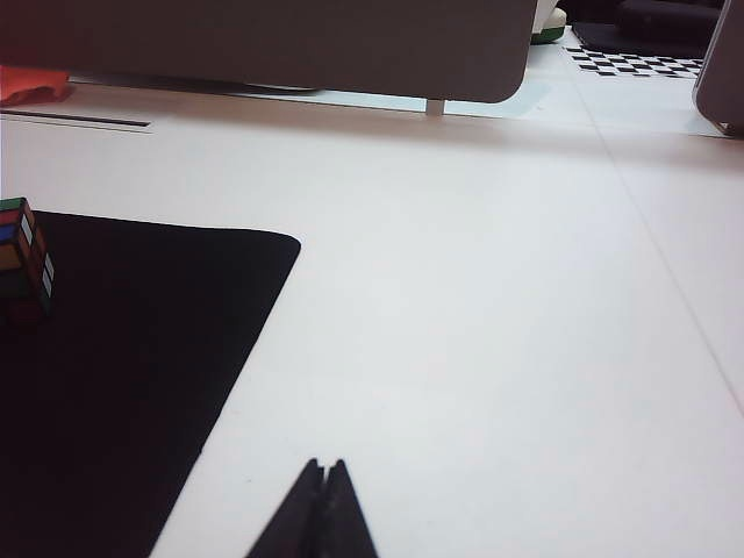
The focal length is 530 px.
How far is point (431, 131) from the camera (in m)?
0.631
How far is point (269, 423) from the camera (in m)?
0.269
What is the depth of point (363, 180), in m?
0.512
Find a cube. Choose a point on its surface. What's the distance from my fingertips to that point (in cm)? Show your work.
Where the fingertips would meet: pixel (329, 483), depth ≈ 9.6 cm
Cube: pixel (27, 270), depth ≈ 30.2 cm
Ahead = object depth - fingertip depth = 30.2 - 9.6 = 20.6 cm
Right of the fingertips ≈ -19.1 cm
Down from the fingertips ≈ -4.1 cm
Total distance = √(ahead² + right² + down²) = √(20.6² + (-19.1)² + (-4.1)²) = 28.4 cm
